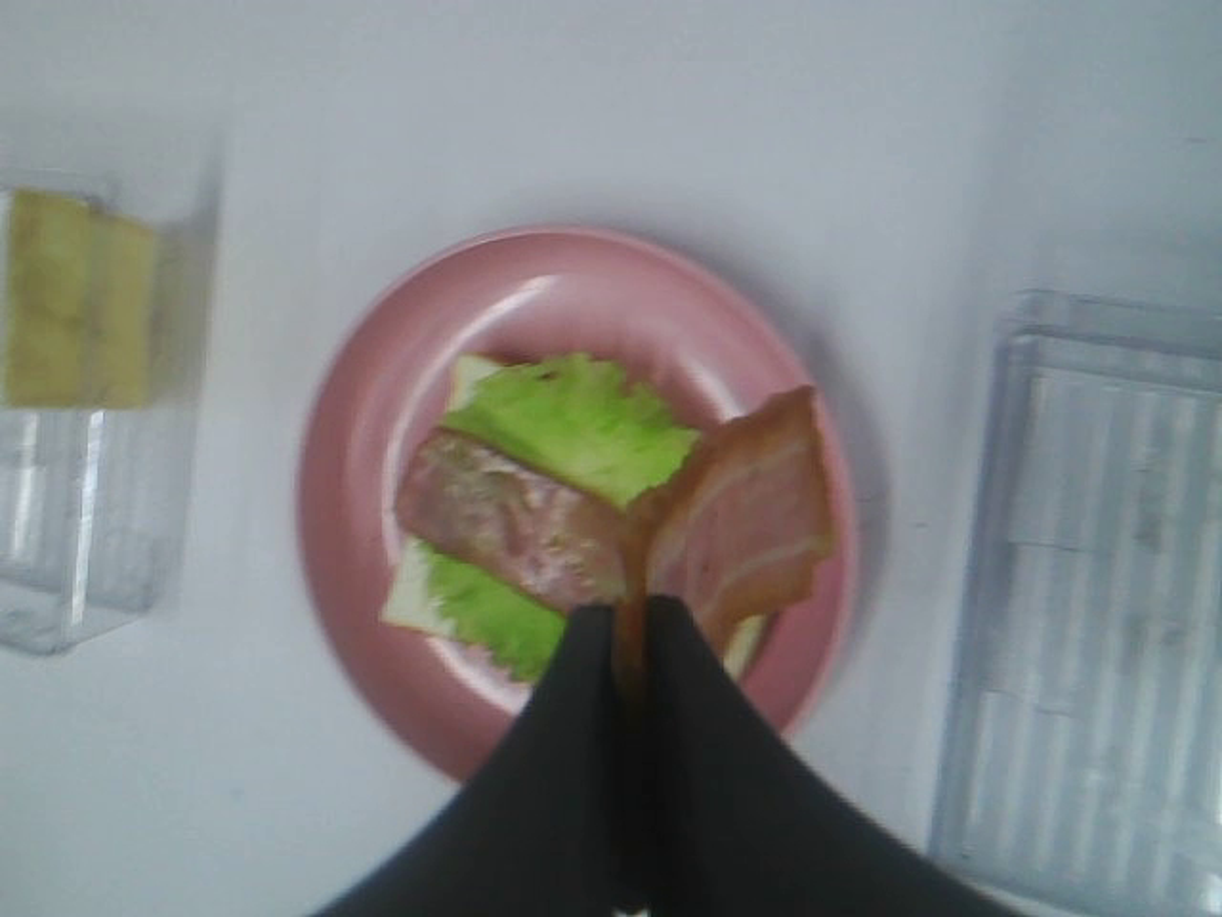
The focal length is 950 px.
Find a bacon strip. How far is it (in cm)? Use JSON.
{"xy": [537, 533], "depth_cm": 33.0}
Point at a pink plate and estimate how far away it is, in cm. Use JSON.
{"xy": [520, 295], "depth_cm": 35.5}
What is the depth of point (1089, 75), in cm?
31.0
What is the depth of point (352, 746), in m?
0.39
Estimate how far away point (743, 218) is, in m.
0.34
